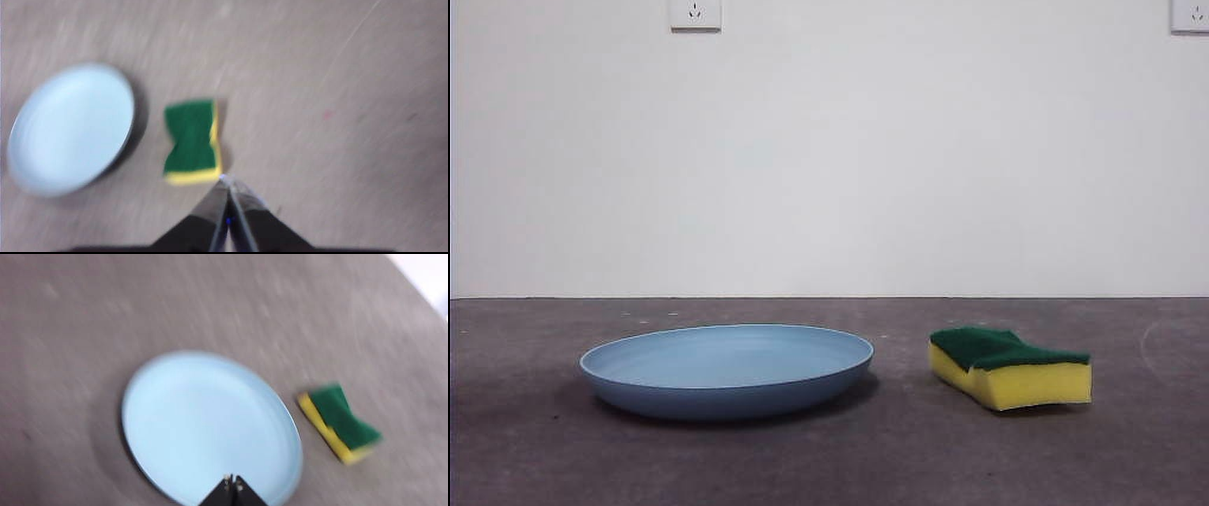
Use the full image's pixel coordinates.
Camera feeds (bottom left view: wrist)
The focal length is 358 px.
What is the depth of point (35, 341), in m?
0.369
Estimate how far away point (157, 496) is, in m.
0.333
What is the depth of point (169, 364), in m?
0.420
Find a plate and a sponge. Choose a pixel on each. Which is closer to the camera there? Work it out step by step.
Plate: pixel (211, 426), depth ≈ 40.1 cm
Sponge: pixel (340, 423), depth ≈ 45.4 cm
Comparison: 40.1 < 45.4
Answer: plate
